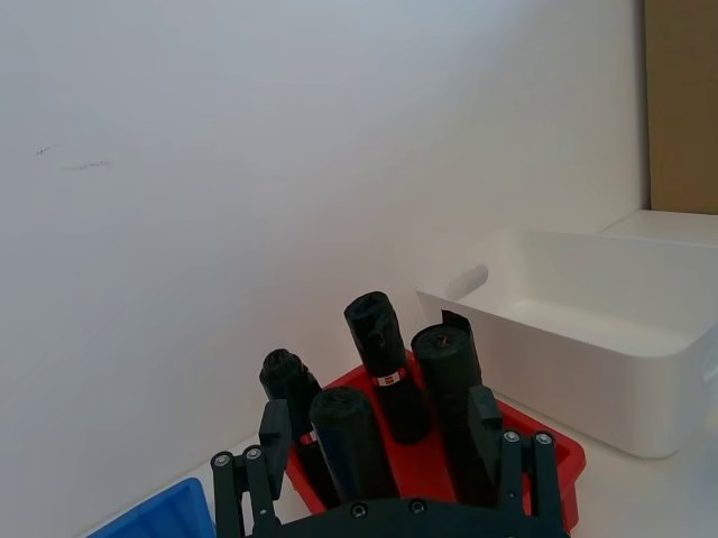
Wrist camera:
**Estimate the distance between the camera and pixel (143, 464). I need it in millimetres. A rough figure will do.**
485 mm

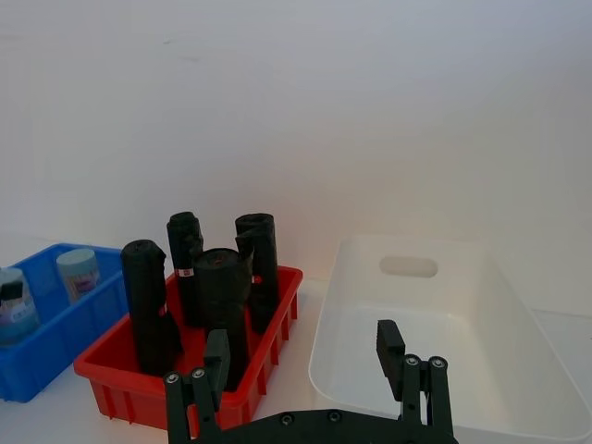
**Estimate the distance between the camera and pixel (207, 191). I need it in millimetres. A rough figure will do.**
625 mm

